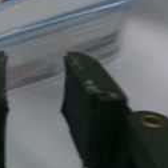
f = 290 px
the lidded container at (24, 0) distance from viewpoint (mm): 143
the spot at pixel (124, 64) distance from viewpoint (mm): 187
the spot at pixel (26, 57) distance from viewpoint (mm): 148
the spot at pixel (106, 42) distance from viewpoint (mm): 169
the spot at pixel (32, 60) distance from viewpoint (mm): 153
